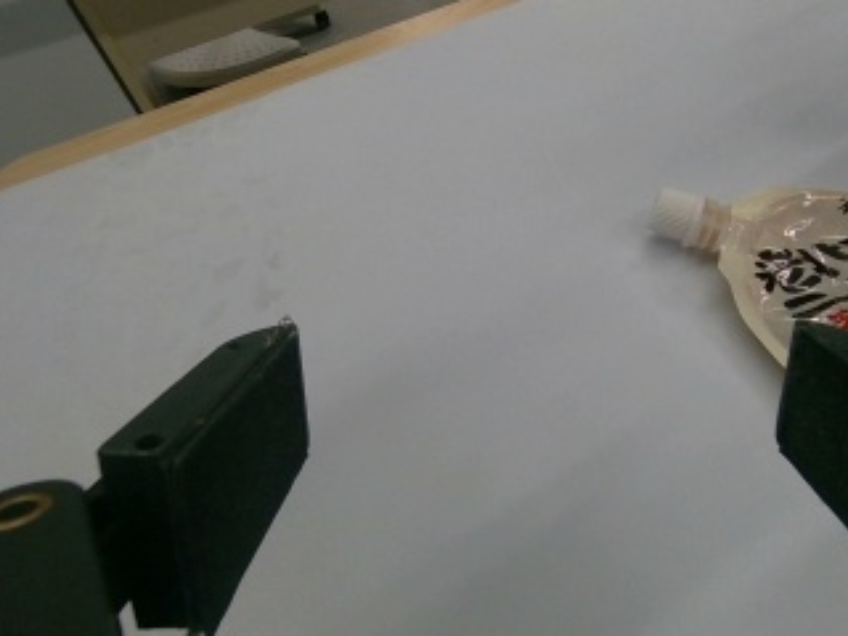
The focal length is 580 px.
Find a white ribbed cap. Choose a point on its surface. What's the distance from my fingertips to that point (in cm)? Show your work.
Where the fingertips would meet: pixel (535, 350), depth ≈ 11.2 cm
White ribbed cap: pixel (679, 205), depth ≈ 21.2 cm
Ahead = object depth - fingertip depth = 21.2 - 11.2 = 10.0 cm
Right of the fingertips ≈ 6.3 cm
Down from the fingertips ≈ -4.8 cm
Total distance = sqrt(ahead^2 + right^2 + down^2) = sqrt(10.0^2 + 6.3^2 + (-4.8)^2) = 12.8 cm
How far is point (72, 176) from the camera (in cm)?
31.8
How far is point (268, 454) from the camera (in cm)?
8.3
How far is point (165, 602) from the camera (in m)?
0.066
